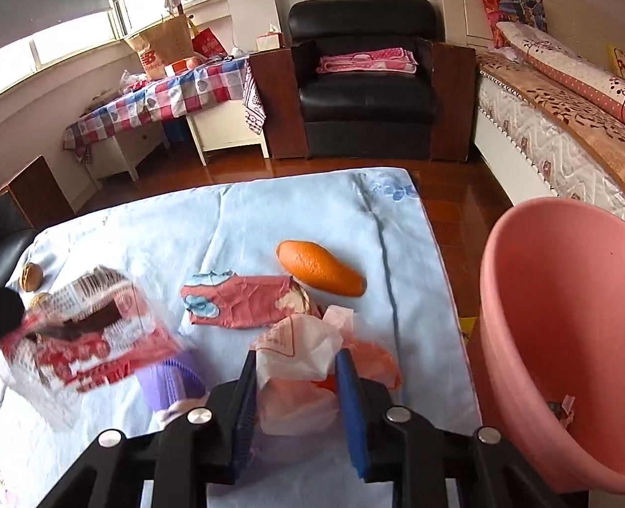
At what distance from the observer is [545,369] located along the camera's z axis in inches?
10.46

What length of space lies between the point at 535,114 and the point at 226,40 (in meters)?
1.83

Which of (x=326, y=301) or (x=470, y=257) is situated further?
(x=470, y=257)

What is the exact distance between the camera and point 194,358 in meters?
0.17

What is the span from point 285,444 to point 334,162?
1308 millimetres

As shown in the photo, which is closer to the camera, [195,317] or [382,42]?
[195,317]

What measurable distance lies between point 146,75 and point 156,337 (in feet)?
6.54

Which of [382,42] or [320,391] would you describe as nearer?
[320,391]

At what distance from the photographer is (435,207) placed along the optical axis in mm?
1046

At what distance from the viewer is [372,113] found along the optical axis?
114.4 centimetres

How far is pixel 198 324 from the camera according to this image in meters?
0.19

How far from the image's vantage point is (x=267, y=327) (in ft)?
0.61

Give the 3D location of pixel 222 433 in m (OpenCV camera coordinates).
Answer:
(-0.024, 0.048, 0.070)

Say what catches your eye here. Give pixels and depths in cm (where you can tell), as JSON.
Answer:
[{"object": "pink basin", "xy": [574, 343]}, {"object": "purple wrapper", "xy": [169, 377], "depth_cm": 13.8}, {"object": "flat red wrapper", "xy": [243, 303], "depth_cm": 17.8}, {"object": "orange peel", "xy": [320, 268], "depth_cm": 19.5}]

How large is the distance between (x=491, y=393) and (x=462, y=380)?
2.5 centimetres

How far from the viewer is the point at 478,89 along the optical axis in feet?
3.28

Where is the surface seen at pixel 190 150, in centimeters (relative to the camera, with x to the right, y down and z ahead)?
(-77.2, -68.1, 177.6)

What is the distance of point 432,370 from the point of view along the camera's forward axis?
5.56 inches
